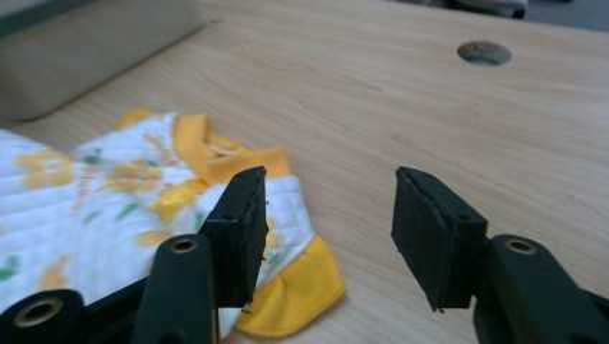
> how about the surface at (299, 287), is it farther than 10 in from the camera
no
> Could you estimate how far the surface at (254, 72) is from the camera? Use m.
0.326 m or so.
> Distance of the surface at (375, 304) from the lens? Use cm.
Its depth is about 16.2 cm.
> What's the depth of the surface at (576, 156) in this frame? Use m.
That's 0.213 m.
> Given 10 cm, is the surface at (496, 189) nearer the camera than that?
no
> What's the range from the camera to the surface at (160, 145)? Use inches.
The camera is 8.6 in from the surface at (160, 145).
